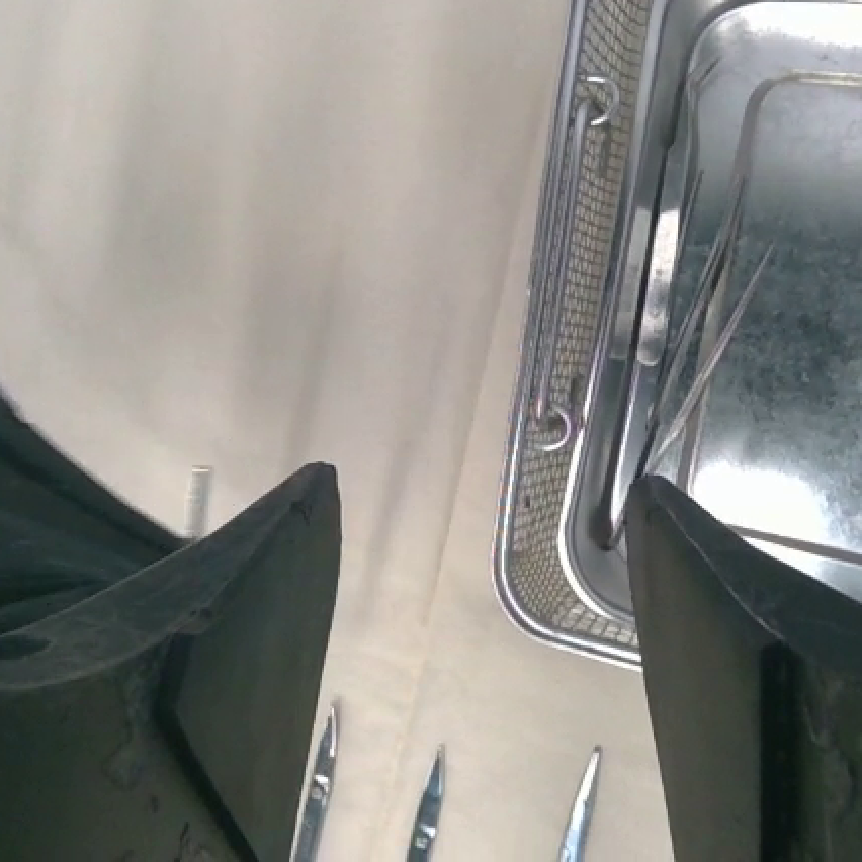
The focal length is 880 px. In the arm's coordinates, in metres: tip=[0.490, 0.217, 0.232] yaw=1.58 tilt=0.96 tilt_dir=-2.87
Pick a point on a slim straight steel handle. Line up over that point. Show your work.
Slim straight steel handle: at (553, 415)
Going straight down, the gripper lands at: (669, 451)
Error right in the image ~ -0.031 m
Error up in the image ~ 0.014 m
Image right, in the arm's axes = (cos(yaw), sin(yaw)) = (cos(1.58), sin(1.58)) = (-0.009, 1.000)
Image up, in the arm's axes = (-sin(yaw), cos(yaw)) = (-1.000, -0.009)
Move = error right * image right + error up * image up = -0.031 * (-0.009, 1.000) + 0.014 * (-1.000, -0.009) = (-0.014, -0.031) m
New position = tip + move = (0.490, 0.217) + (-0.014, -0.031) = (0.476, 0.186) m
Distance to move = sqrt((-0.014)**2 + (-0.031)**2) = 0.034 m
Lined up before moving (within 0.02 m)? 0.034 >= 0.02, so no
